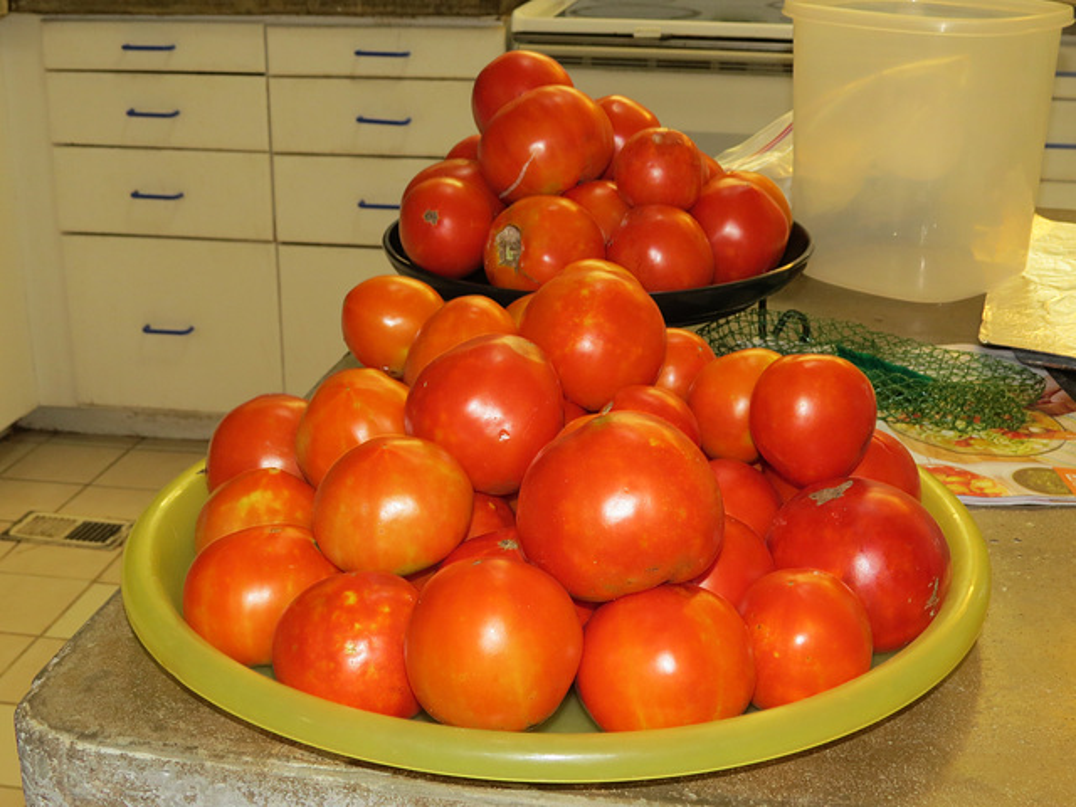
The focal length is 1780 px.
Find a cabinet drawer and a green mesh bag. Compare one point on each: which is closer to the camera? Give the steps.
Cabinet drawer: at (384, 49), depth: about 258.9 cm
Green mesh bag: at (896, 369), depth: about 124.6 cm
Comparison: 124.6 < 258.9
Closer: green mesh bag
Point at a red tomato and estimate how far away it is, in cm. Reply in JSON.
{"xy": [619, 506], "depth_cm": 82.6}
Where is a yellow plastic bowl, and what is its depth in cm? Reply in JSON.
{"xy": [567, 727], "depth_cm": 84.7}
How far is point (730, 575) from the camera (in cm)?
87.8
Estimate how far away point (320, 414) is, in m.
0.940
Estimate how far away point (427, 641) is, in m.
0.806
